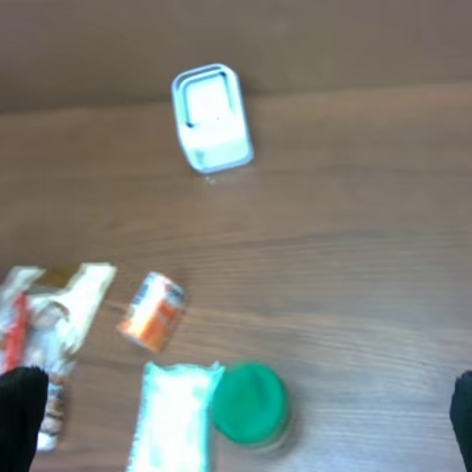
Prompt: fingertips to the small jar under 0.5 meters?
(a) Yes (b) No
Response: a

